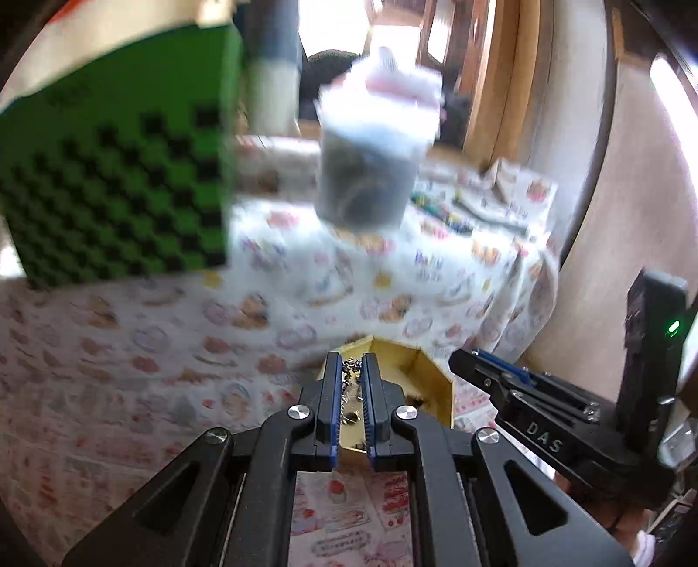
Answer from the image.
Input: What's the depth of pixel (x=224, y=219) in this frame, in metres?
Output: 0.124 metres
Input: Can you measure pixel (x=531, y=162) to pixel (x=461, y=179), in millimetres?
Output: 146 millimetres
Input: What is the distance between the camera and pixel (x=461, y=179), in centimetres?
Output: 31.0 centimetres
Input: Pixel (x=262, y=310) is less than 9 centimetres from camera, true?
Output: No
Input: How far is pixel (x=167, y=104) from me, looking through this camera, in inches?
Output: 3.0 inches
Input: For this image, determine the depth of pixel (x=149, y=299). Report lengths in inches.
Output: 6.2 inches
